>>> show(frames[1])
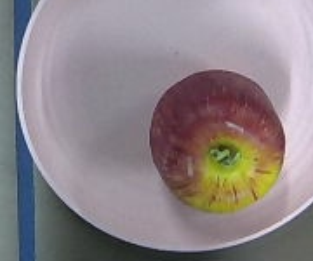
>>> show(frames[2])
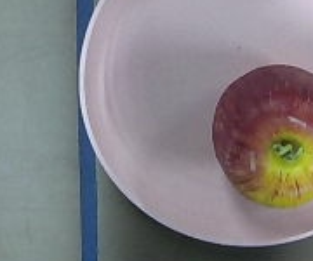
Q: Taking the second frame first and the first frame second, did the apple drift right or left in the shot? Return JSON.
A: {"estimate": "left"}
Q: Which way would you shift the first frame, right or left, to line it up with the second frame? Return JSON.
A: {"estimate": "right"}
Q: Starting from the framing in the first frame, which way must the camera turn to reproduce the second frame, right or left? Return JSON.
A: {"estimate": "left"}
